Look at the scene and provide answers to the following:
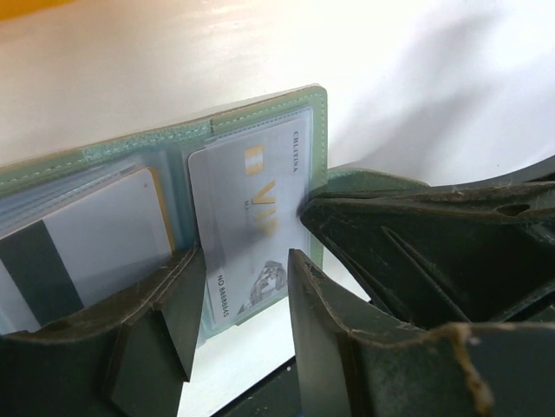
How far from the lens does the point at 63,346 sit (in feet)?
0.15

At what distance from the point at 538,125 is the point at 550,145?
0.06 m

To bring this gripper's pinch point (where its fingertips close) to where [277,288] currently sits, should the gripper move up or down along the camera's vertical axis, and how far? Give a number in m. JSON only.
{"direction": "down", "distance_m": 0.023}

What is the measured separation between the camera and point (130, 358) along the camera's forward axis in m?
0.07

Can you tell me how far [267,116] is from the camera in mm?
147

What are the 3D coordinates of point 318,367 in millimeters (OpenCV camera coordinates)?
(8, 32, 76)

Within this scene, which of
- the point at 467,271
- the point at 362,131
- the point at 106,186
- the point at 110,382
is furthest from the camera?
the point at 362,131

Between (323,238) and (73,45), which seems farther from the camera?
(323,238)

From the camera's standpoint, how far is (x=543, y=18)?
0.861 feet

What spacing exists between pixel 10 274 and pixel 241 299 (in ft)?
0.32

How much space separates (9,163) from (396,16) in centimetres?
16.6

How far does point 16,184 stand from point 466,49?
23.2 cm

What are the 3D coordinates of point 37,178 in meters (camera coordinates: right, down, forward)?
(-0.070, -0.009, 0.106)

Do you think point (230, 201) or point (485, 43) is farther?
point (485, 43)

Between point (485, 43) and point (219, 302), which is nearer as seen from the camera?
point (219, 302)

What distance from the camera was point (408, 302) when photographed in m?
0.16

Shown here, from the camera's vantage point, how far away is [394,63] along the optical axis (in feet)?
0.61

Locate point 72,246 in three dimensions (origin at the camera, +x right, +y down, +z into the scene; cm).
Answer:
(-6.8, 1.2, 12.0)

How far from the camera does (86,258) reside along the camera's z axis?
124 millimetres

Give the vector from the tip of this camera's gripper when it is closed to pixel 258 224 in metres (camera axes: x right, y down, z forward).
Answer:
(0.005, -0.011, 0.015)

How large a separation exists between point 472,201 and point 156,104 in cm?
12.0

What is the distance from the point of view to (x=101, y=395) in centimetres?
5.8

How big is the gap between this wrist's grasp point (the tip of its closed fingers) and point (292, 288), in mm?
27

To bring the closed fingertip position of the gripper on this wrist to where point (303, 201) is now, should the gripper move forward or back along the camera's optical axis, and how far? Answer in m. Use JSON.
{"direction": "forward", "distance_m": 0.028}

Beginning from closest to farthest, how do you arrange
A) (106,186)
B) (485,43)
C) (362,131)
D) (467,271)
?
(106,186) < (467,271) < (362,131) < (485,43)

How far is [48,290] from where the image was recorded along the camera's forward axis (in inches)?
4.71

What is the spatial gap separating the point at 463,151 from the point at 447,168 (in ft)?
0.06
